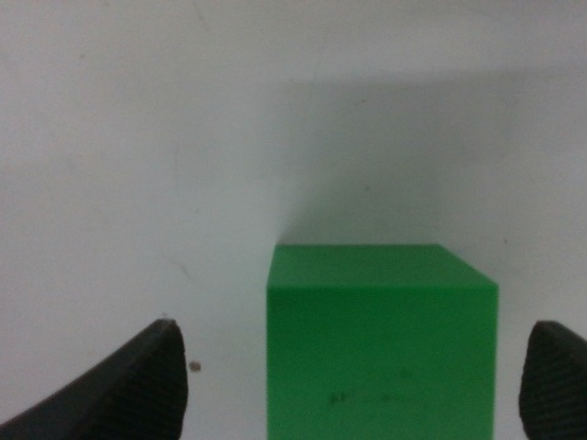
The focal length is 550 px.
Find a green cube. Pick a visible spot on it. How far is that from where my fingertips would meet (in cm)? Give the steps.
Where the fingertips would meet: at (354, 366), depth ≈ 11.9 cm
Green cube: at (384, 309), depth ≈ 12.0 cm
Ahead = object depth − fingertip depth = 12.0 − 11.9 = 0.1 cm
Right of the fingertips ≈ 0.7 cm
Down from the fingertips ≈ -1.2 cm
Total distance = √(ahead² + right² + down²) = √(0.1² + 0.7² + (-1.2)²) = 1.4 cm
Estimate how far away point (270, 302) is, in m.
0.12
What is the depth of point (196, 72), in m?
0.16
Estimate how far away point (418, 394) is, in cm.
12.4
